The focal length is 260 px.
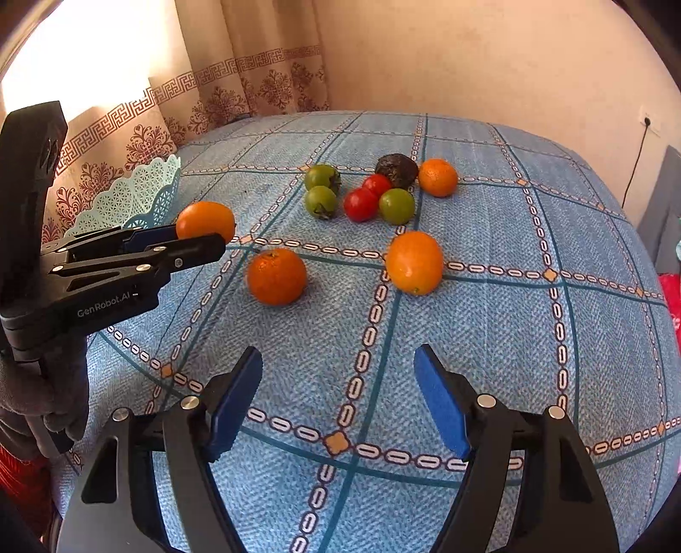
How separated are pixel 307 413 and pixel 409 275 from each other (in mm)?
96

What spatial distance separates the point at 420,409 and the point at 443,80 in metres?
1.10

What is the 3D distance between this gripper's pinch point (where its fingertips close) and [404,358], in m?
0.04

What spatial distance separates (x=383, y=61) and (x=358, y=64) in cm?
10.6

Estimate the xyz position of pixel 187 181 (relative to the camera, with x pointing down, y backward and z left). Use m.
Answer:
(-0.149, -0.327, 0.226)

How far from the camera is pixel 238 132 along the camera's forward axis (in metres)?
0.44

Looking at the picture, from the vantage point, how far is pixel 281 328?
16.2cm

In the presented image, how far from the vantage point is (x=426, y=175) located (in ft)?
0.70

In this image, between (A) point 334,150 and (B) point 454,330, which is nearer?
(B) point 454,330

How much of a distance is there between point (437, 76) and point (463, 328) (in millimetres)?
1049

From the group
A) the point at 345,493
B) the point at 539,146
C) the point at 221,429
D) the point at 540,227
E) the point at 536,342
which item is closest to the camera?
the point at 221,429

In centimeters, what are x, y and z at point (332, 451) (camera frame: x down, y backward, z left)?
(8.5, -11.1, 0.3)

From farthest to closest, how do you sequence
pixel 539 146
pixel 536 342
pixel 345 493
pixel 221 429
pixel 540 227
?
pixel 539 146, pixel 540 227, pixel 536 342, pixel 345 493, pixel 221 429

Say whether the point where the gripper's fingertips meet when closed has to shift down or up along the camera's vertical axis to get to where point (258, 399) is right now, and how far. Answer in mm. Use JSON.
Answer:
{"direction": "down", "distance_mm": 30}

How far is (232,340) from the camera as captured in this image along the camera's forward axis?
160 mm

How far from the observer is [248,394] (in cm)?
8.9

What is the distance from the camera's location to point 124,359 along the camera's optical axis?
156 mm

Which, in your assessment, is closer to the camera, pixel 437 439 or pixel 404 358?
pixel 437 439

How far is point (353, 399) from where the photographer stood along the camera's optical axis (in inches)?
5.05

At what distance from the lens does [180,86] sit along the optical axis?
1.295 feet

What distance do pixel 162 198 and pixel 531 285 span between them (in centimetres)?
32.3

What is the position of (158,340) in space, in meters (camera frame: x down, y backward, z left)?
(0.046, -0.164, 0.138)

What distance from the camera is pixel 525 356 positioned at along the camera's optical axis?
0.395 ft

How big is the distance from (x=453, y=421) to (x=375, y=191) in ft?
0.62

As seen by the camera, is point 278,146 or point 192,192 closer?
point 192,192

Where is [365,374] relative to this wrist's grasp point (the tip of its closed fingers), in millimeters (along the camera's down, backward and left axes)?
(15, -7, -14)

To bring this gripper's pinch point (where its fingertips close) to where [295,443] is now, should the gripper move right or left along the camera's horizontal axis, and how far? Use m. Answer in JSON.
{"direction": "left", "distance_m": 0.023}
